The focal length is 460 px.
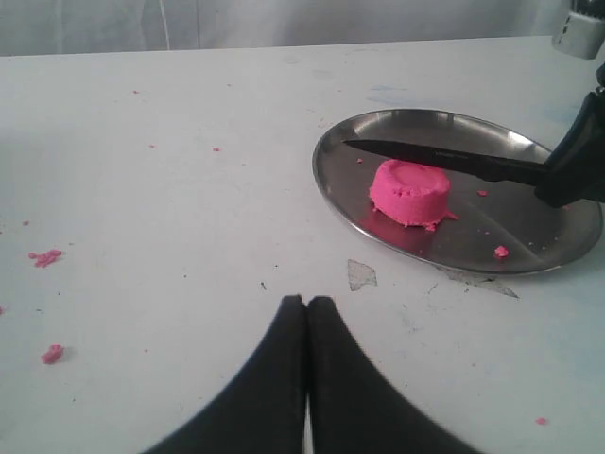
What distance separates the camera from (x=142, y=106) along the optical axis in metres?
0.530

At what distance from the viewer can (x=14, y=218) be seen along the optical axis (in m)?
0.368

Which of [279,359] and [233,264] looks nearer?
[279,359]

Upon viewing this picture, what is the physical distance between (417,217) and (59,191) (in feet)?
0.992

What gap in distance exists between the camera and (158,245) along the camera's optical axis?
355 millimetres

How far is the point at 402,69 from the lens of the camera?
68.2 centimetres

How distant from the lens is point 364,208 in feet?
1.306

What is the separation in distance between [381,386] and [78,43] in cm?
75.5

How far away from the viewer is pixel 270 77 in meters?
0.626

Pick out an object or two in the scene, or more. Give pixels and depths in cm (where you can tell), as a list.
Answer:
- white table [189,255]: 34.9 cm
- pink dough [411,192]: 37.8 cm
- round steel plate [548,237]: 38.5 cm
- small clear scrap [359,274]
- black knife [425,154]: 37.8 cm

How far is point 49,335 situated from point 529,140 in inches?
18.21

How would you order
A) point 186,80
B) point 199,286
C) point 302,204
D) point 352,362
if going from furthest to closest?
1. point 186,80
2. point 302,204
3. point 199,286
4. point 352,362

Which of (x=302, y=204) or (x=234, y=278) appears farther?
(x=302, y=204)

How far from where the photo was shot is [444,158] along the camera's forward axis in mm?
370

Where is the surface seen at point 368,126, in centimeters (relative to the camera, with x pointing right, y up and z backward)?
(7.3, 8.6, -50.4)

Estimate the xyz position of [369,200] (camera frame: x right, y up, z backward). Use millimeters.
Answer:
(60, 4, -407)

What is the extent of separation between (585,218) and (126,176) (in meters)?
0.397

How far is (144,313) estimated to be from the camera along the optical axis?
30.6 cm
